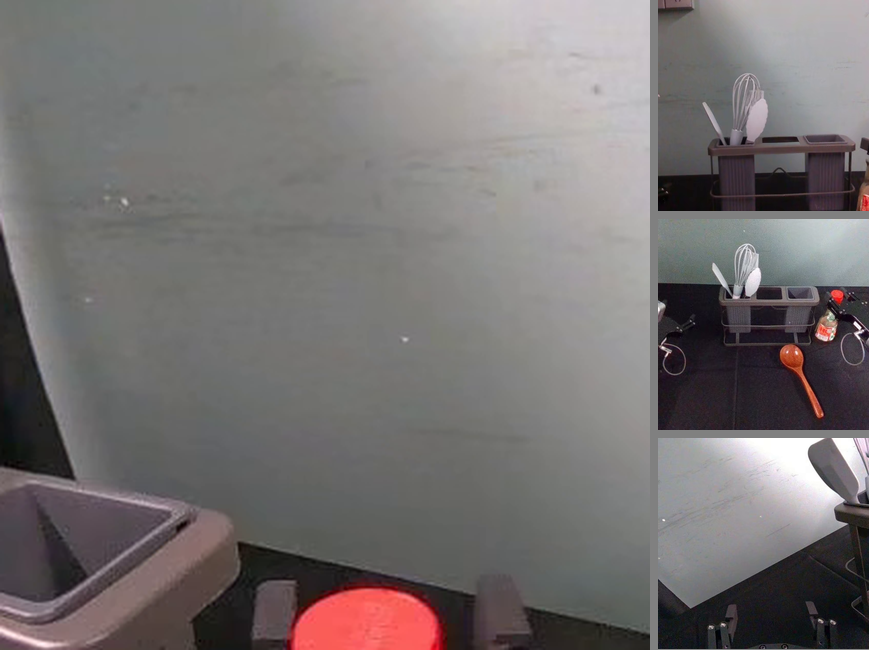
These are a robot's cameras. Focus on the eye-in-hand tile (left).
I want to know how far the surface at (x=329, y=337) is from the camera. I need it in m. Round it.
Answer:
About 0.79 metres.
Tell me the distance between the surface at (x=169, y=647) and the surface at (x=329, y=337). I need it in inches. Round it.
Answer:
I get 24 inches.
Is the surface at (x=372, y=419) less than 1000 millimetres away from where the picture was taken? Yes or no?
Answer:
Yes
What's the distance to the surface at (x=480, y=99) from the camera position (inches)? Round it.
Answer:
The surface at (x=480, y=99) sits about 26 inches away.
